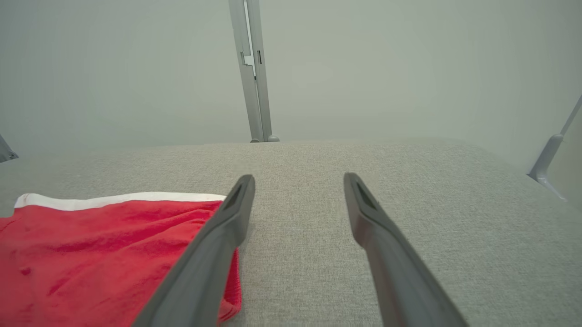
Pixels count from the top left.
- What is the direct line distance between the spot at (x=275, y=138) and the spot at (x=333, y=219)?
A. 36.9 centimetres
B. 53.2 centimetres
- B.
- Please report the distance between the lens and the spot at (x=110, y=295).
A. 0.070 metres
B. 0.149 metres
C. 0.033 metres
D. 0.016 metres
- B.
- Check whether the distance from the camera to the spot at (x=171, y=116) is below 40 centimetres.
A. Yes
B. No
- B.
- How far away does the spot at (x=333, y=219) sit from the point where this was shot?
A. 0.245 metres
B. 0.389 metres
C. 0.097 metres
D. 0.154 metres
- A.
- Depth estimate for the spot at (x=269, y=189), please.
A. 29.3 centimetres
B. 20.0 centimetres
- A.
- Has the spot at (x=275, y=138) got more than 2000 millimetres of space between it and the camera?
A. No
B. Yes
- A.
